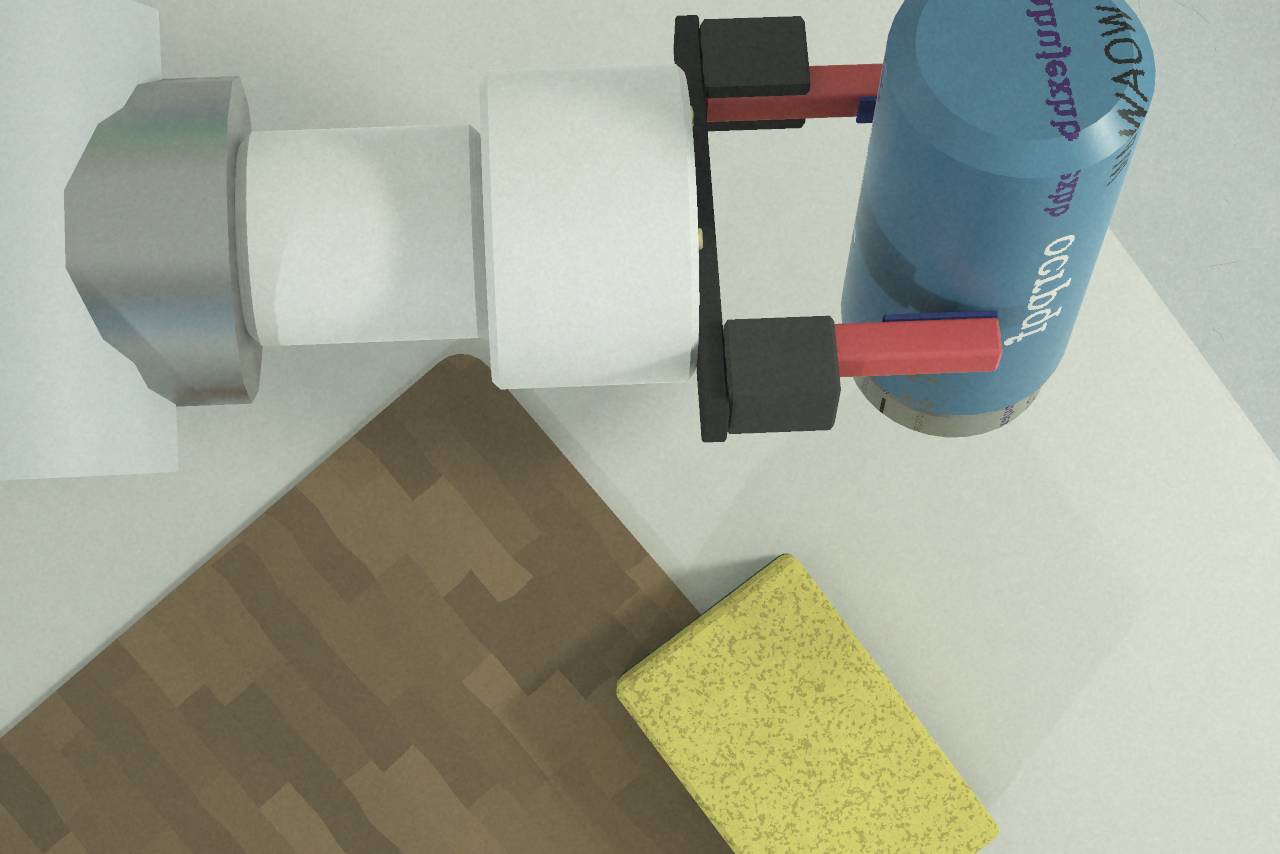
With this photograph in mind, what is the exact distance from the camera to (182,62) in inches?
32.03

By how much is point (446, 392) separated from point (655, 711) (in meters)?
0.117

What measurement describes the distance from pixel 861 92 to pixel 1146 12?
2.842ft

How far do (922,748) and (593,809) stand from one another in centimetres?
10.4

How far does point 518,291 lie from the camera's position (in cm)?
61.6

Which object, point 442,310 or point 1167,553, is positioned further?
point 1167,553

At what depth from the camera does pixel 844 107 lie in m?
0.668

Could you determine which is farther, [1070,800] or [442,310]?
[1070,800]

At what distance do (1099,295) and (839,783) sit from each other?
169 mm

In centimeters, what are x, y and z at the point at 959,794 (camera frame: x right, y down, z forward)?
(9.3, 10.7, 77.8)

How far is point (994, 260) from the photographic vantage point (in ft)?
2.022

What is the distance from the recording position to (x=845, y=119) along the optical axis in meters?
0.813

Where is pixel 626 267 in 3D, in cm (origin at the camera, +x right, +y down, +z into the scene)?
(-0.3, -3.7, 61.5)

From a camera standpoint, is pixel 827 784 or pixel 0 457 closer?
pixel 0 457

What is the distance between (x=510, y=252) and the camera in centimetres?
61.3

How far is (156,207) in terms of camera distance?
60.9 cm

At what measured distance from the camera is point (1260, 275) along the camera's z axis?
148.6 cm

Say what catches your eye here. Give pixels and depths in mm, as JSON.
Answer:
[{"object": "jar", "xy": [993, 187], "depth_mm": 589}]
